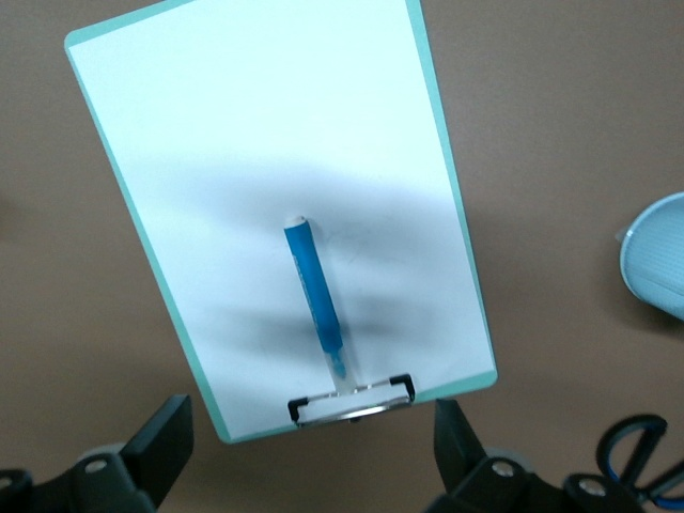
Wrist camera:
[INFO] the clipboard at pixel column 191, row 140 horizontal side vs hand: Left
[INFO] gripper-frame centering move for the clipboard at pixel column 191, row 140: 8.9 centimetres to the left and 12.5 centimetres up
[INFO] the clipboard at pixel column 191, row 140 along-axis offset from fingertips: 12.6 centimetres
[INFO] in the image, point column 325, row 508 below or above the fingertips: Below
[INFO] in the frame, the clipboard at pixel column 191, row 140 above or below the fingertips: Above
